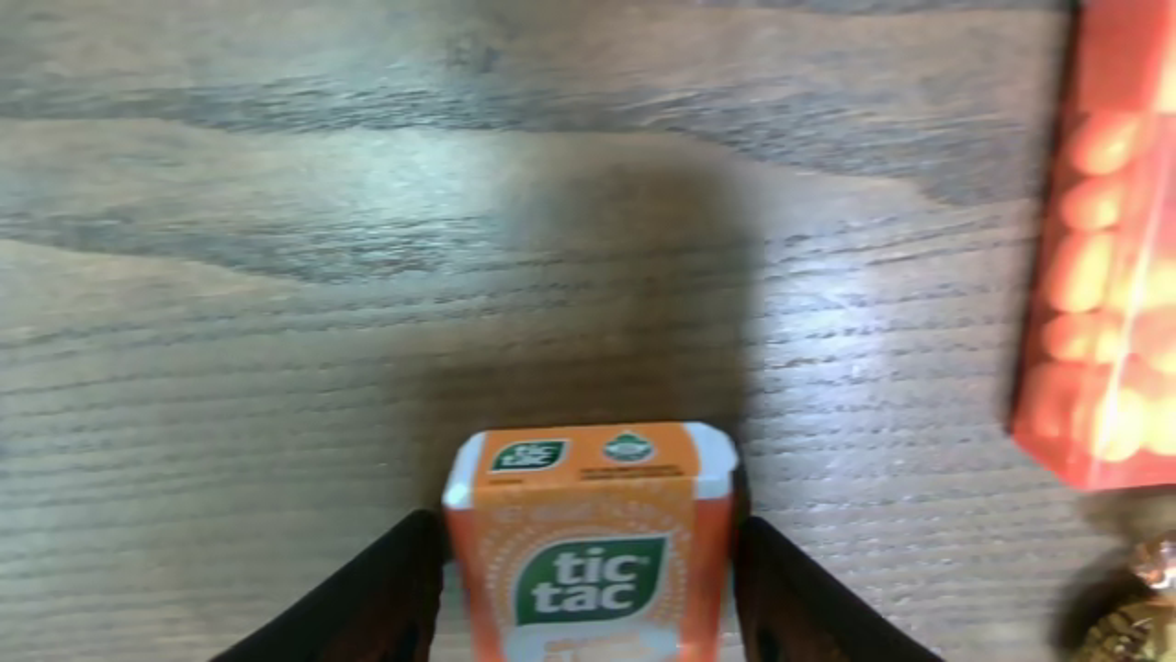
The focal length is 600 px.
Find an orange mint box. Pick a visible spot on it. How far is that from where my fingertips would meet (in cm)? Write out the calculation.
Where the fingertips would meet: at (576, 553), depth ≈ 9.6 cm
Orange mint box: at (585, 506), depth ≈ 7.6 cm
Ahead = object depth - fingertip depth = 7.6 - 9.6 = -2.0 cm
Right of the fingertips ≈ 0.1 cm
Down from the fingertips ≈ -1.3 cm
Distance = √(ahead² + right² + down²) = √((-2.0)² + 0.1² + (-1.3)²) = 2.4 cm
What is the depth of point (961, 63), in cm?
7.2
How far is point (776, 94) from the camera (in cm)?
7.3
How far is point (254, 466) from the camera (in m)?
0.092
